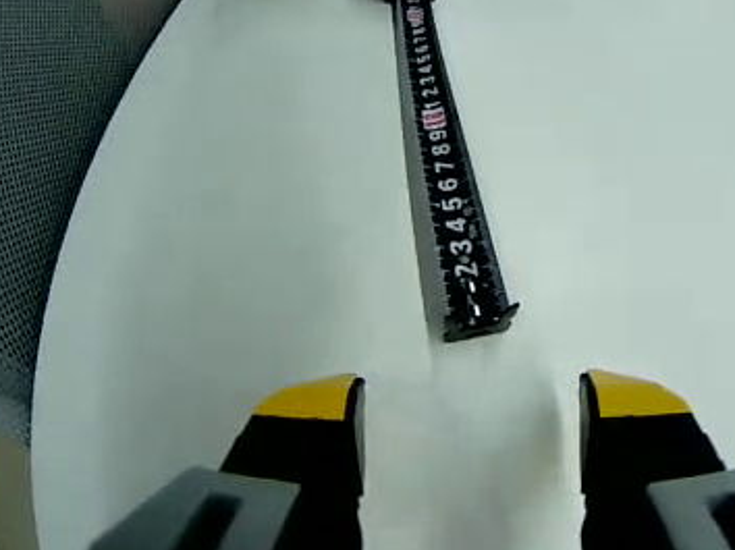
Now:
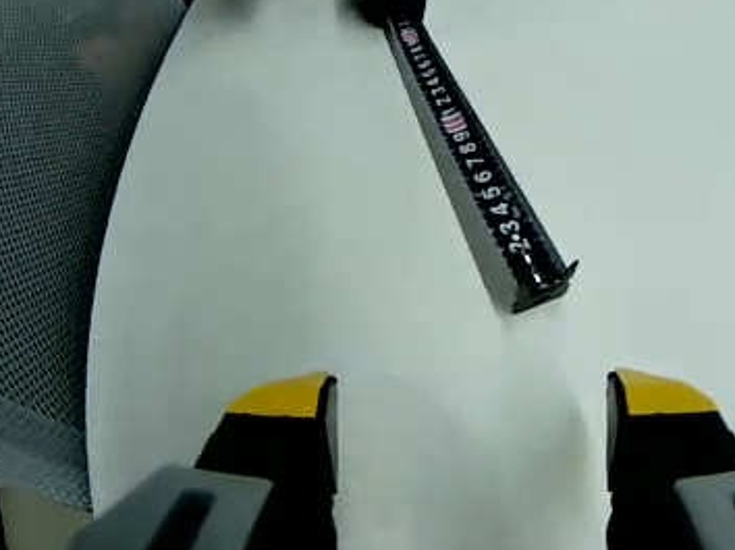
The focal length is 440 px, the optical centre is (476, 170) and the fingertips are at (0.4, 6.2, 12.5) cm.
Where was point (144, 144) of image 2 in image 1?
[134, 104]
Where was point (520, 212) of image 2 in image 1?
[475, 233]
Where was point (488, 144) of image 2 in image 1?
[462, 148]
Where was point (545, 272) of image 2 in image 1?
[486, 304]
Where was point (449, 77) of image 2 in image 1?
[441, 67]
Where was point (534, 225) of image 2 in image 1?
[488, 248]
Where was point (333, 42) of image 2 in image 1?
[340, 13]
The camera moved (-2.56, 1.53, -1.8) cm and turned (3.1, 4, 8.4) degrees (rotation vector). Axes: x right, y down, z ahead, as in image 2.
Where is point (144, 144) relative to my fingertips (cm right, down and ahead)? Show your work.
Match in image 1: (134, 104)
Lens distortion: too large to triangulate
Depth by eye ≈ 22.0 cm
Right of the camera ≈ -21.0 cm
Down from the camera ≈ -1.6 cm
Offset = (right, down, depth) - fingertips = (-21.0, -1.6, 22.0) - (0.4, 6.2, 12.5) = (-21.4, -7.8, 9.5) cm
Between the fingers? no
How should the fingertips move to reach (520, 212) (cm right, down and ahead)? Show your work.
Match in image 1: (475, 233)
Lens distortion: small
Corrected for the turn = (475, 233) rotated by (-3.1, -4, -8.4) degrees = (455, 259)
Parallax in x = 455 - 520 = -65 px
Pixels from centre = 455 - 476 = -21 px
Depth = (focal length * move right - pixels from centre * move ahead) / parallax = (440 * (-2.56) - (-21) * (-1.8)) / (-65) = (-1126.4 - 37.8) / (-65) = -1164.2 / (-65) = 17.9 cm
Right of the camera = (x - centre x) * depth / focal length = (520 - 476) * 17.9 / 440 = 1.8 cm
Down from the camera = (y - centre y) * depth / focal length = (212 - 170) * 17.9 / 440 = 1.7 cm
Offset = (right, down, depth) - fingertips = (1.8, 1.7, 17.9) - (0.4, 6.2, 12.5) = (1.4, -4.5, 5.4) cm
Between the fingers? no
